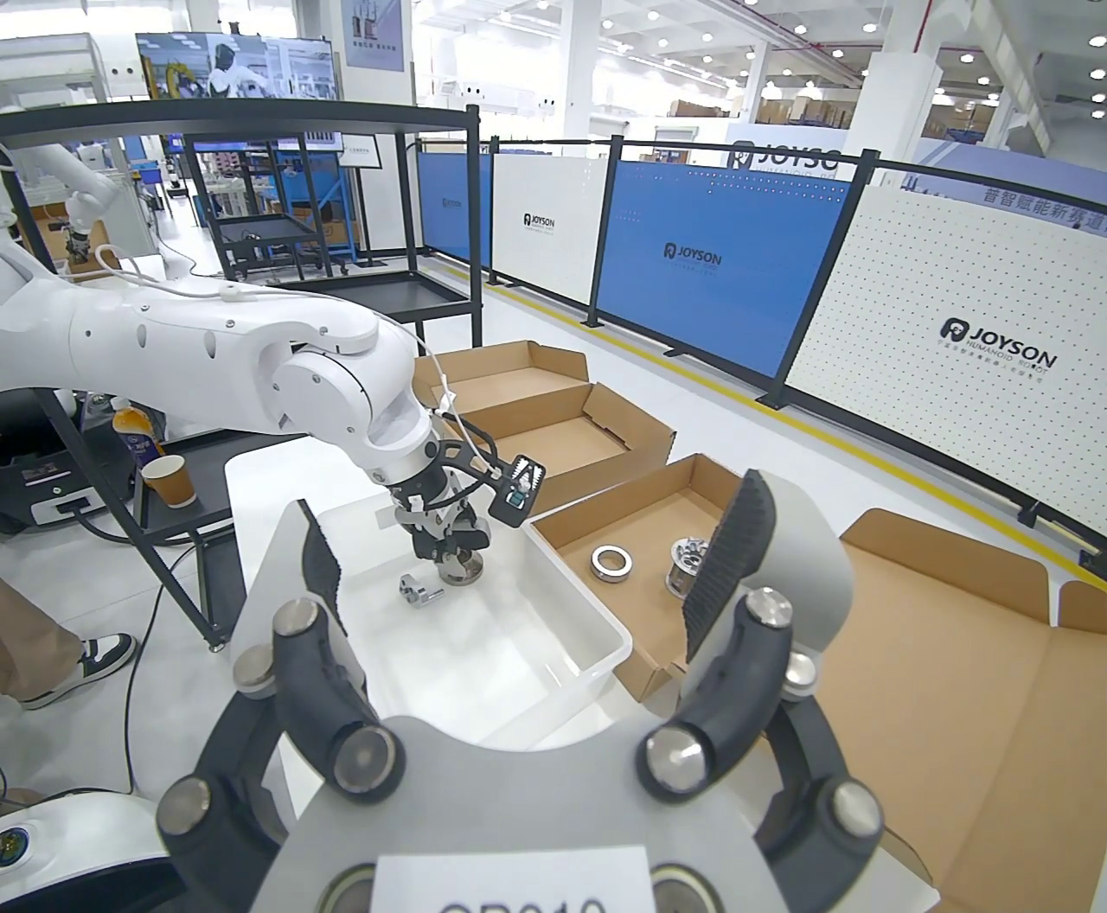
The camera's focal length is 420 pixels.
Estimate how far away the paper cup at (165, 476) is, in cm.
83.2
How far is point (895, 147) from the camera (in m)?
3.306
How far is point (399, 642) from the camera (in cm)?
41.4
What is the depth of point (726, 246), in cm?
188.4
